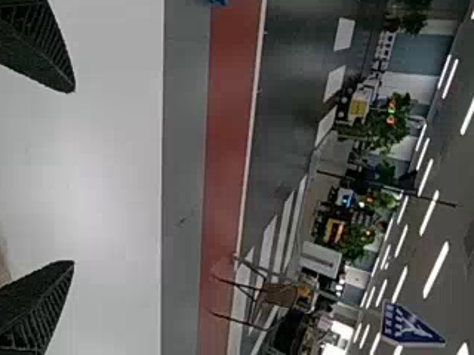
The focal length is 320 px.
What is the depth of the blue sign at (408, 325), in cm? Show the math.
Actual size ≈ 44.5 cm
Opposite edges: (383, 322), (435, 330)
Size in the image = √((435 − 383)² + (330 − 322)²) = 53 px
Depth = focal length × actual size ÷ size in the image = 320 × 44.5 ÷ 53 = 268.7 cm
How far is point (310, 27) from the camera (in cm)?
418.5
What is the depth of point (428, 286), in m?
6.125
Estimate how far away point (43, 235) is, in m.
0.347
